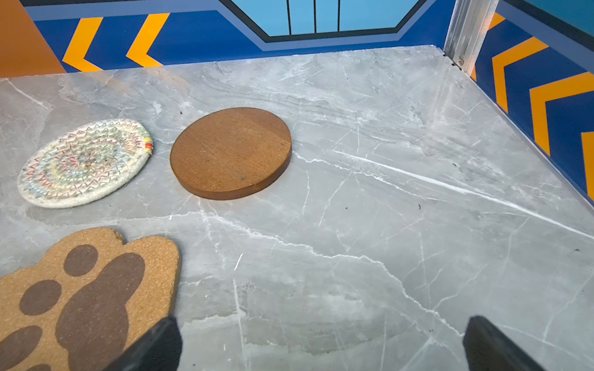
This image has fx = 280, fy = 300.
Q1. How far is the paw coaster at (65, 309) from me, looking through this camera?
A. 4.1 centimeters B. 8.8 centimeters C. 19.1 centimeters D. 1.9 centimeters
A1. C

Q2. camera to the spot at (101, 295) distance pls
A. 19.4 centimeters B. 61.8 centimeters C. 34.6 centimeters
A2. A

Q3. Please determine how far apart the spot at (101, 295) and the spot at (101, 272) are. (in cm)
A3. 1.6 centimeters

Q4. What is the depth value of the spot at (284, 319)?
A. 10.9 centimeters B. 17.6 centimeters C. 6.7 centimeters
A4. B

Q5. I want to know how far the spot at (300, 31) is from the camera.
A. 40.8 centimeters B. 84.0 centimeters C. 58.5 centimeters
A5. A

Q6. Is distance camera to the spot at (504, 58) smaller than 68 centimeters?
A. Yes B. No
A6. A

